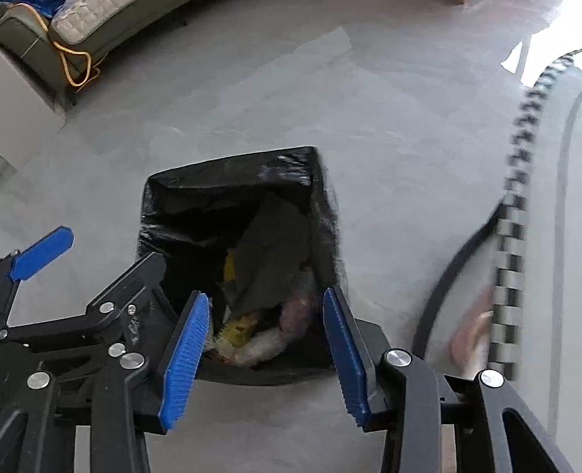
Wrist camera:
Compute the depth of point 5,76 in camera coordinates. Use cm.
75.2 cm
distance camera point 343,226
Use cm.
66.4 cm
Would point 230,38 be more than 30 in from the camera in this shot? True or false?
true
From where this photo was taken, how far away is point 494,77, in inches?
29.3 in
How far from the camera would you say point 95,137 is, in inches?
39.1 in
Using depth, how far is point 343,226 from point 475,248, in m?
0.279 m
